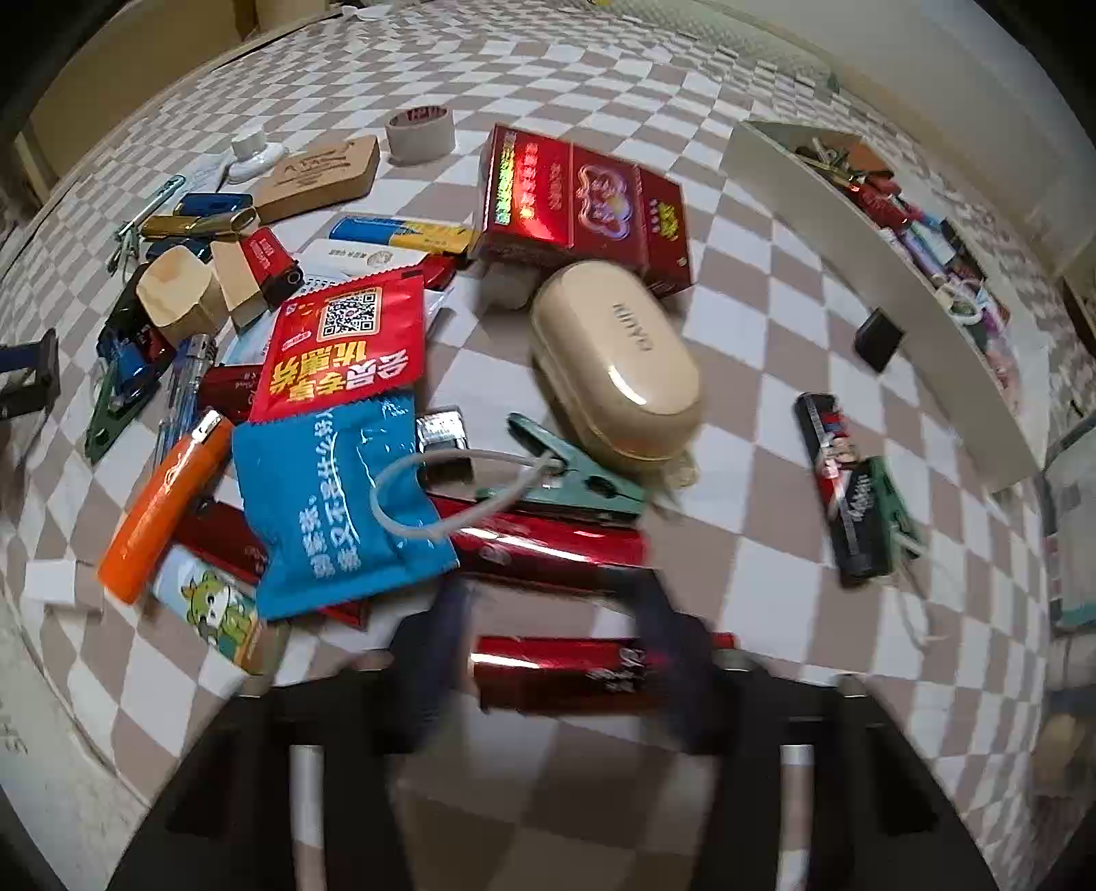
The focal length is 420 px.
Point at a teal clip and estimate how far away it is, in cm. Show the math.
Pixel: (588, 493)
Edge pixels: (545, 513), (582, 451)
Apparent size = √((582 − 545)² + (513 − 451)²) = 72 px
Real size ≈ 2.4 cm
Depth = focal length × real size / apparent size = 420 × 2.4 / 72 = 14.0 cm
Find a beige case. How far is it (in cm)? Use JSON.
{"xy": [610, 354], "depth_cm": 12.7}
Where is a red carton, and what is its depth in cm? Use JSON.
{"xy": [557, 202], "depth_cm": 13.6}
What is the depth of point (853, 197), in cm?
22.3
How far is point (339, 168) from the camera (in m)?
0.184
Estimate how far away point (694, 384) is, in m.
0.123
